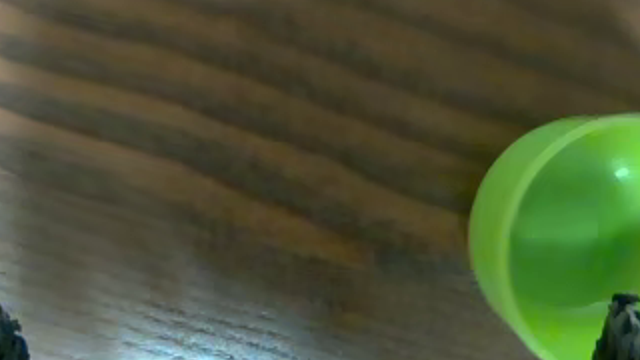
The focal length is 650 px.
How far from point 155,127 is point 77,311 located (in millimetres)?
40

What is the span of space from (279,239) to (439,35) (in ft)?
0.171

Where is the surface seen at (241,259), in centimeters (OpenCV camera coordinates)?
(-1.6, 1.5, 13.1)

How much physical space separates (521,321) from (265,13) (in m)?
0.074

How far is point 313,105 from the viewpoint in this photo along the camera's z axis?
12.9cm

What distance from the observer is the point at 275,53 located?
0.128m

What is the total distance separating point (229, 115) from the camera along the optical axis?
12.9cm

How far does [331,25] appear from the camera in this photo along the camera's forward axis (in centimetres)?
12.8

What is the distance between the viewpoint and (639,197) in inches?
4.95

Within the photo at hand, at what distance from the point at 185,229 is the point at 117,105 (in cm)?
2.8

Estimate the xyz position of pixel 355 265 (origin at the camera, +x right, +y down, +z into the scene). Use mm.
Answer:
(7, 17, 133)

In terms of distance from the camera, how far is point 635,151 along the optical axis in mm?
119

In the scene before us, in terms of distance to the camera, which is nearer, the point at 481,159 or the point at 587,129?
the point at 587,129

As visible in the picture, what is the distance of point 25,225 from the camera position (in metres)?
0.129

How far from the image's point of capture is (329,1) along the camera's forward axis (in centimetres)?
12.8

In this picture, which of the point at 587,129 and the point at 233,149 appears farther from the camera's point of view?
the point at 233,149

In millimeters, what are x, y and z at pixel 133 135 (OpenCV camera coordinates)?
(-37, -9, 128)

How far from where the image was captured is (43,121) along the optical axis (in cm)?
12.7

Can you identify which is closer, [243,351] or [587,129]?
[587,129]

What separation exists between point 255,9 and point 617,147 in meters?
0.073

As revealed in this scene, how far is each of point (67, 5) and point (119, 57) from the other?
0.014m
